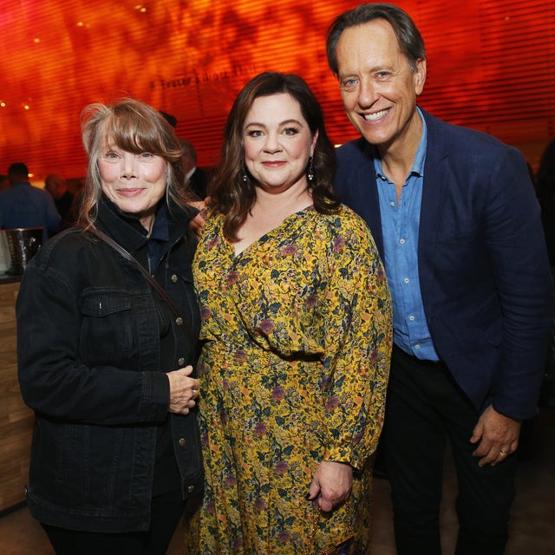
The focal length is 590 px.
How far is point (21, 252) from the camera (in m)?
3.297
